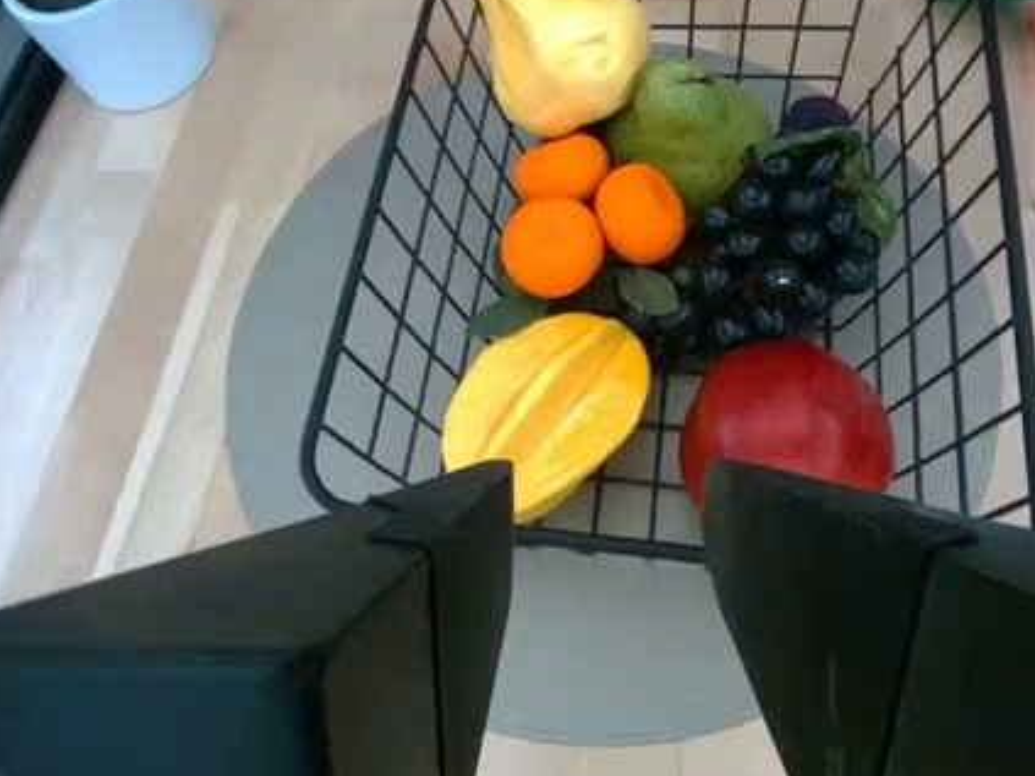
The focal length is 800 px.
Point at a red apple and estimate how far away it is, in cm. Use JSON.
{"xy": [786, 412], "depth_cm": 27.7}
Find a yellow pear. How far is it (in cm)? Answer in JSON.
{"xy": [568, 23], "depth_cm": 33.7}
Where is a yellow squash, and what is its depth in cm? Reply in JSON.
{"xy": [554, 390], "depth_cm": 30.4}
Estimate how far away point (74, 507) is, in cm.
39.0
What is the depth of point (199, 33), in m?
0.49
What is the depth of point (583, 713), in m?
0.32
